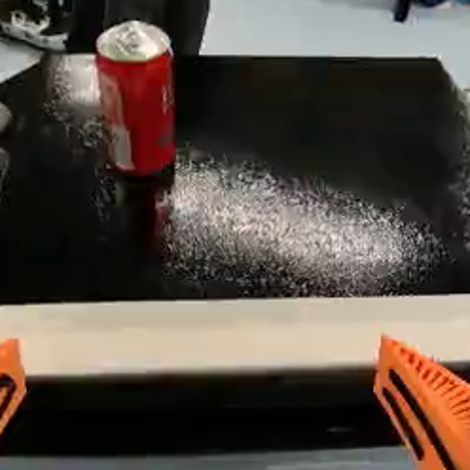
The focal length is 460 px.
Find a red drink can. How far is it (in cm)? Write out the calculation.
Position in the image: (137, 101)
Edges: (134, 21), (134, 175)
Span in the image = 175 - 21 = 154 px
Real span ~ 11.5 cm
Distance from the camera = focal length * real span / span in the image = 460 * 11.5 / 154 = 34.4 cm
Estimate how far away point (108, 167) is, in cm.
40.1
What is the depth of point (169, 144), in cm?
37.8
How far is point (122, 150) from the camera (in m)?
0.369
